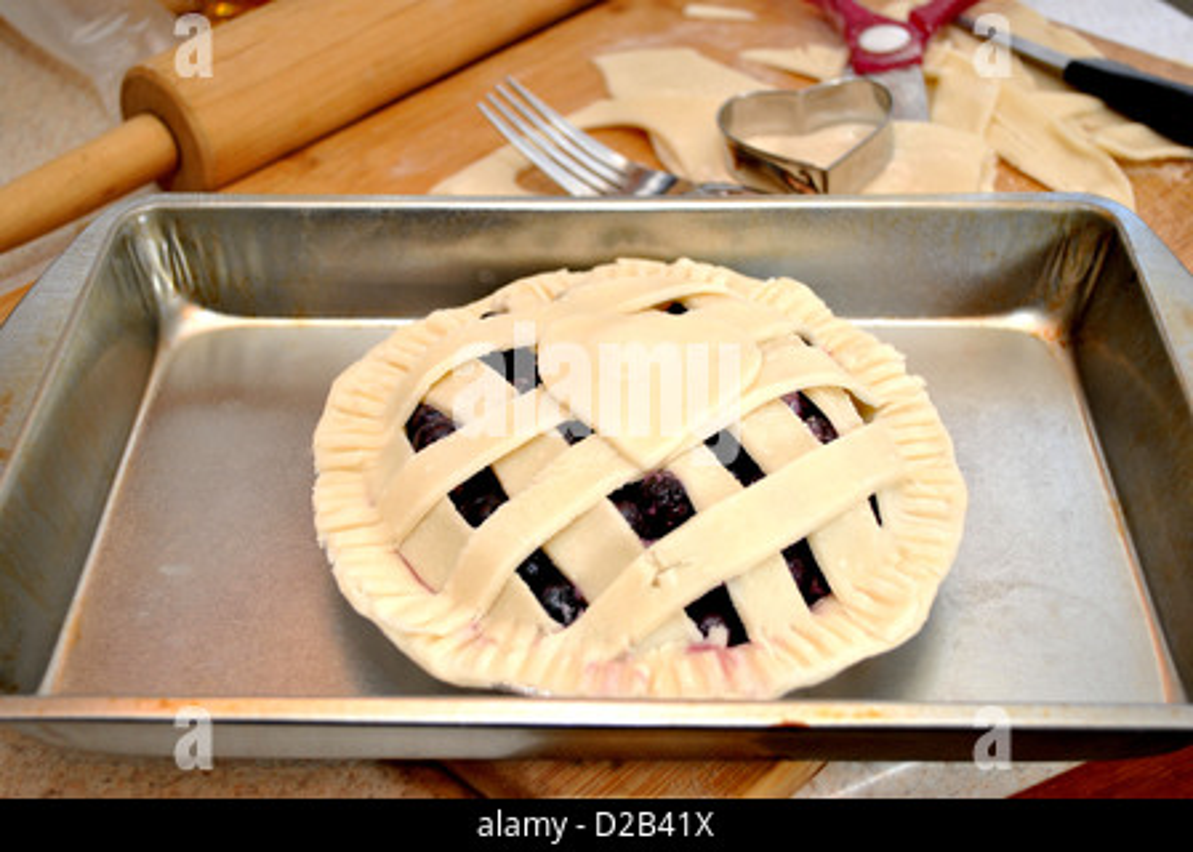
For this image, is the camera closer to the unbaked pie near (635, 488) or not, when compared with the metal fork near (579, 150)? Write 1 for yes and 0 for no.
1
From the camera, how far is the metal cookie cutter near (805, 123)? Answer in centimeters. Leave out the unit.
64
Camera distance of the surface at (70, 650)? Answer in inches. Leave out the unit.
19
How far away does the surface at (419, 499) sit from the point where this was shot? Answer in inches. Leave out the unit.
19
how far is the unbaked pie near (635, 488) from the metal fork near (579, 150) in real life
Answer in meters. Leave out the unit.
0.18
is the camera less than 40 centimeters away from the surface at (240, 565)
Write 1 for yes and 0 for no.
0
